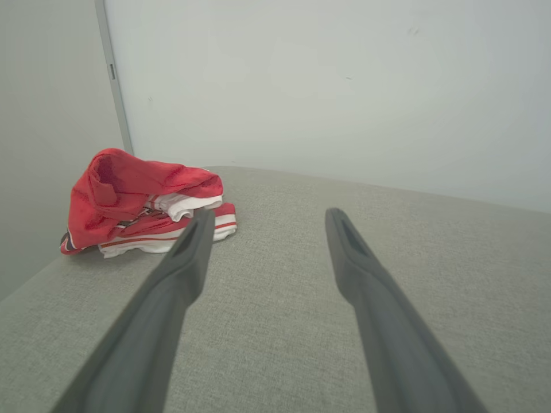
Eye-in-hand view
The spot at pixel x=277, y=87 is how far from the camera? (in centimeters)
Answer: Roughly 63.1 centimeters
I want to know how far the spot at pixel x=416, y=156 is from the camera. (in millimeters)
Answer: Roughly 608 millimeters
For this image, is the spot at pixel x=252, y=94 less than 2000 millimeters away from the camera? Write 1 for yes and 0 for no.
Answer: 1
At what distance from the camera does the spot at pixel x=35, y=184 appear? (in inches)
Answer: Roughly 23.7 inches
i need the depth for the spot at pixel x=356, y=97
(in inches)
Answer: Roughly 23.2 inches
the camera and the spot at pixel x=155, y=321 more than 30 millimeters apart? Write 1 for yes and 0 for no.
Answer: 1
